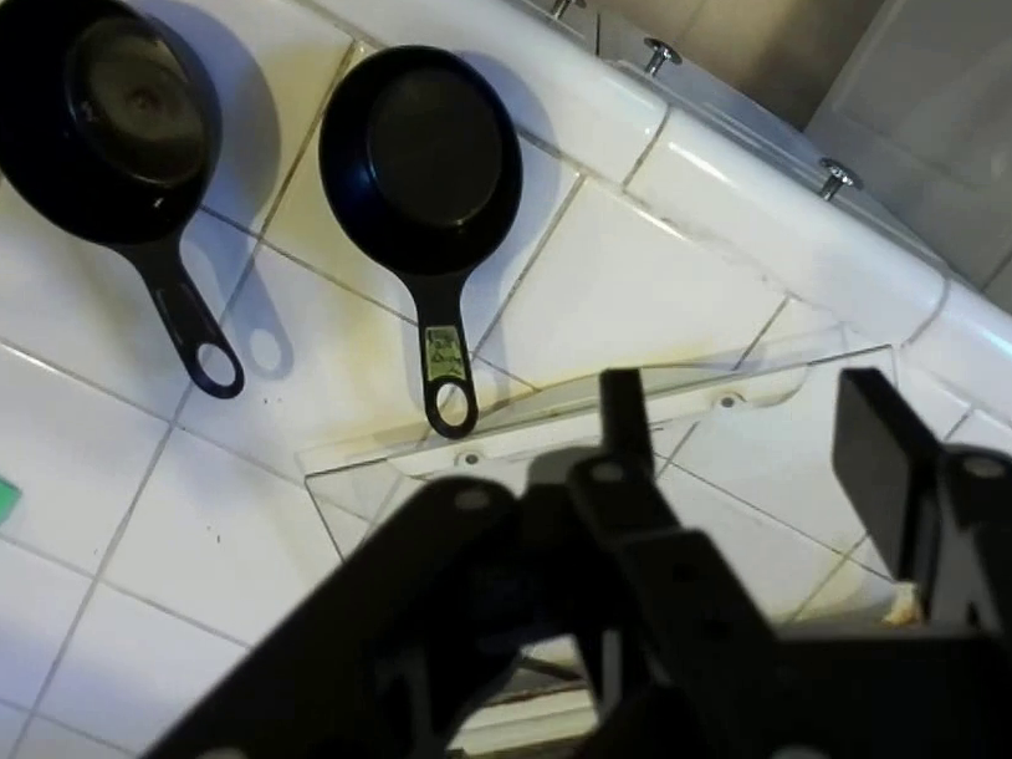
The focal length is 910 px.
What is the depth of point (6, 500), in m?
0.471
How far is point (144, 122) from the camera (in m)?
0.394
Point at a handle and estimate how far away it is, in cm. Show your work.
Pixel: (156, 256)
Edges: (149, 244), (235, 395)
Size in the image = √((235 − 149)² + (395 − 244)²) = 174 px
True size ≈ 7.6 cm
Distance from the camera = focal length × true size / size in the image = 910 × 7.6 / 174 = 39.7 cm
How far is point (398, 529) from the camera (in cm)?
11.2
